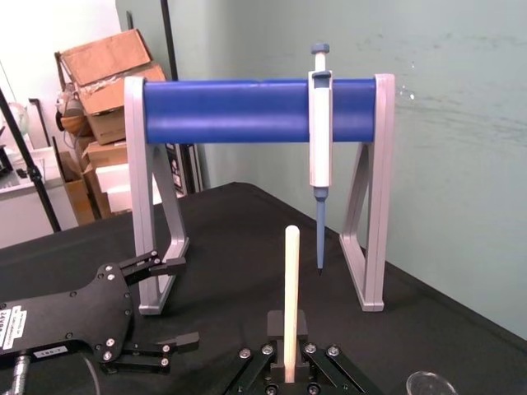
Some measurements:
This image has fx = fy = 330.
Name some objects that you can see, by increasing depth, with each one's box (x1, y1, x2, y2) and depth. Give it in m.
1. white and blue pipette: [308, 44, 333, 274]; 0.326 m
2. blue and gray pipette stand: [124, 44, 394, 314]; 0.331 m
3. cardboard box: [56, 30, 165, 145]; 1.463 m
4. cardboard box: [82, 141, 128, 170]; 1.532 m
5. cardboard box: [108, 188, 161, 215]; 1.573 m
6. cardboard box: [83, 164, 112, 219]; 1.790 m
7. cardboard box: [59, 152, 95, 225]; 1.917 m

